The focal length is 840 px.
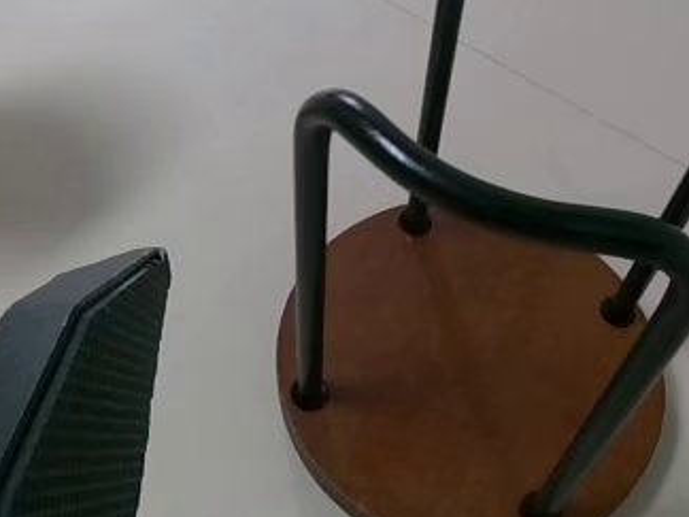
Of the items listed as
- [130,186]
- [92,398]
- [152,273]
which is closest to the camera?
[92,398]

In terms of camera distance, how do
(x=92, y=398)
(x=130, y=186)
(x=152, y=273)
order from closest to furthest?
(x=92, y=398), (x=152, y=273), (x=130, y=186)

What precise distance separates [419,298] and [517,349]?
31 millimetres

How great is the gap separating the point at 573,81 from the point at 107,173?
174 mm

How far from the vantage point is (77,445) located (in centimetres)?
7.3

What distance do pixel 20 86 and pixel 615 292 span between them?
21.4 cm

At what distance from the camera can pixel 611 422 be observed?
158 millimetres

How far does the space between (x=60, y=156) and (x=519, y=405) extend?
6.63 inches

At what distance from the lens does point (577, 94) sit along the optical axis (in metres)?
0.31

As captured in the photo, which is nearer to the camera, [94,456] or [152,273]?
[94,456]

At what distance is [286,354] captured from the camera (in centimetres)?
23.8

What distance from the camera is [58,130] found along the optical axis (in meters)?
0.29

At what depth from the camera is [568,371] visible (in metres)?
0.24

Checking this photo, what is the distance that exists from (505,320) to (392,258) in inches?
1.48

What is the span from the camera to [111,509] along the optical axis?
0.08m

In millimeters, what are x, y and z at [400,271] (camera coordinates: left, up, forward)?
(-17, -3, 251)

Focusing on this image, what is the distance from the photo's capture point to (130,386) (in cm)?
8.9

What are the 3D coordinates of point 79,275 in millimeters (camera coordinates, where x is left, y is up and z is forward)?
(28, -2, 90)

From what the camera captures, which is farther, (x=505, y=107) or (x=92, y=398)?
(x=505, y=107)

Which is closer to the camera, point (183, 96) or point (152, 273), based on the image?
point (152, 273)

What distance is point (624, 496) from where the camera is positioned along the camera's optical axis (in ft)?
0.71

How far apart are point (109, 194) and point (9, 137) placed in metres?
0.04

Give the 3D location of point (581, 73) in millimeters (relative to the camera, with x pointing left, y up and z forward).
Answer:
(-91, 71, 317)
